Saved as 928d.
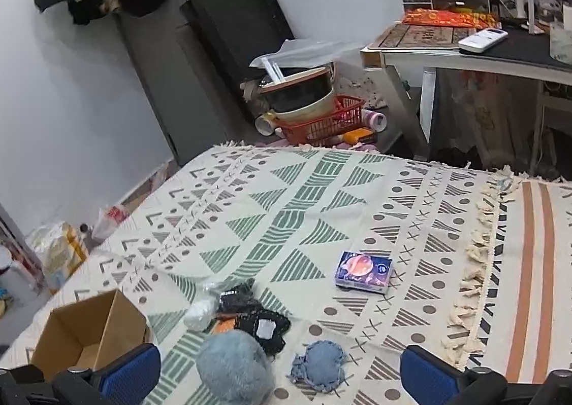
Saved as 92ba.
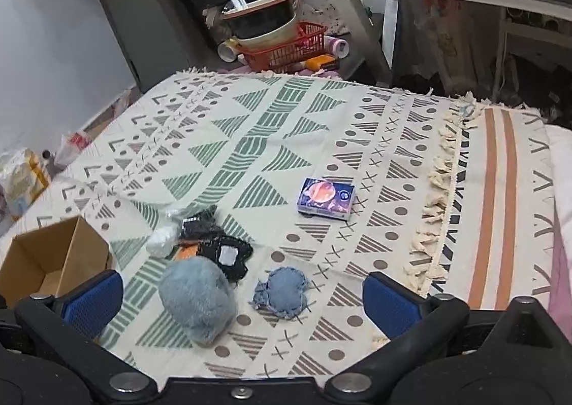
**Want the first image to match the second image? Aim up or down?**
down

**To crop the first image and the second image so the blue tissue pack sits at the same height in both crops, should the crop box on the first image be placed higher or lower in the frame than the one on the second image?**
lower

